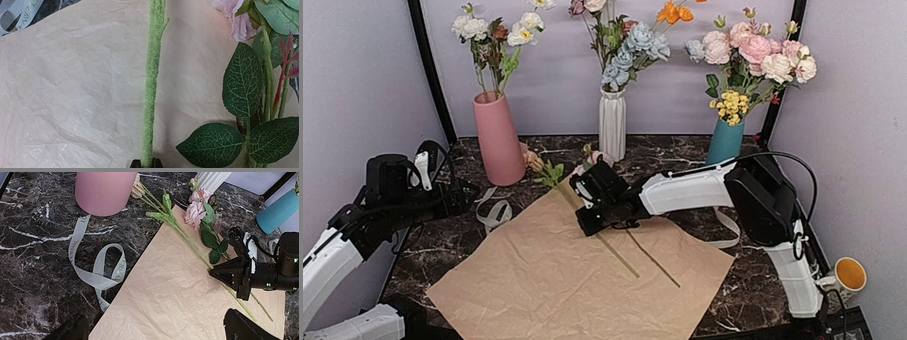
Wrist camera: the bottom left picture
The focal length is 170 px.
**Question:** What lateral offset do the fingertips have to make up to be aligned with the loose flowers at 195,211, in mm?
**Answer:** right: 101 millimeters

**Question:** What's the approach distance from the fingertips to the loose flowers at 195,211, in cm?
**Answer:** around 32.9 centimeters

